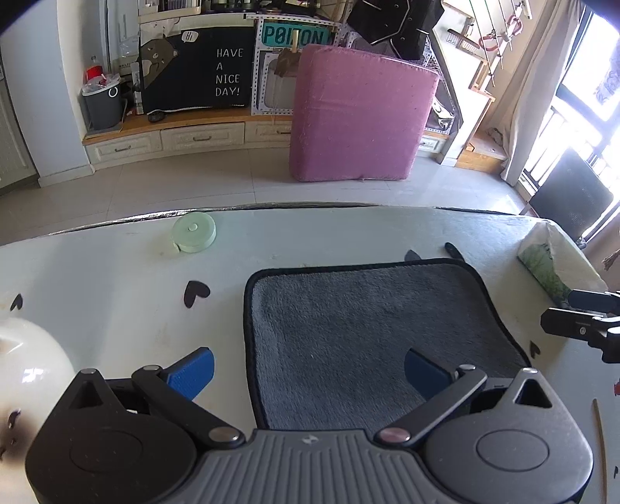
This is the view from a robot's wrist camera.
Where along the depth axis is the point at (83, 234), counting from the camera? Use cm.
Roughly 28.1 centimeters.
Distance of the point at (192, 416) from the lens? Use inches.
Roughly 2.7 inches from the viewpoint.
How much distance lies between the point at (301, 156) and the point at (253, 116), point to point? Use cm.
Best guess: 38.2 centimeters.
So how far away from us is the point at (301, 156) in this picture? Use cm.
137.1 centimeters or so.
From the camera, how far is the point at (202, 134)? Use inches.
About 54.6 inches.
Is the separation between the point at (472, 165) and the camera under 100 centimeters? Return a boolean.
False
